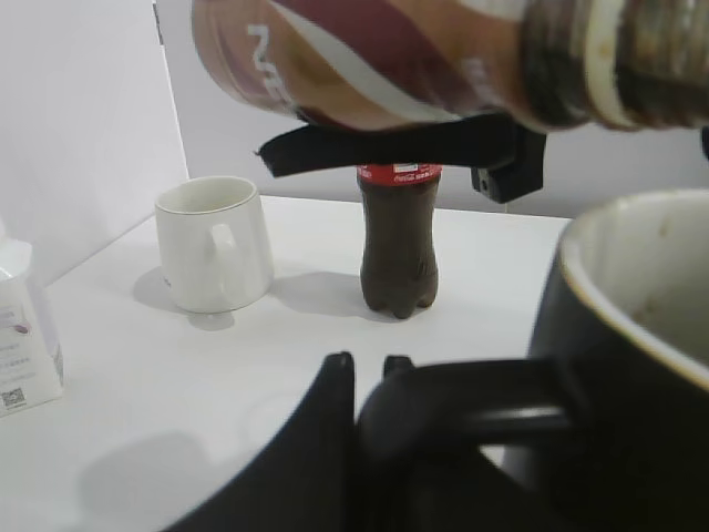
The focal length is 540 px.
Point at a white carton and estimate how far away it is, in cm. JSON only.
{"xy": [22, 345], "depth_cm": 33.8}
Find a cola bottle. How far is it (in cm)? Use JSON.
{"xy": [398, 237], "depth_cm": 40.5}
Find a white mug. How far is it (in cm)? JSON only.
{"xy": [213, 245], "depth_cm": 41.9}
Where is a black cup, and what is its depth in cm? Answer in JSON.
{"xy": [632, 367], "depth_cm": 6.5}
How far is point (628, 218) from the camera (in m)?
0.107
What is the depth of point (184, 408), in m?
0.352
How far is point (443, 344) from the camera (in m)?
0.400
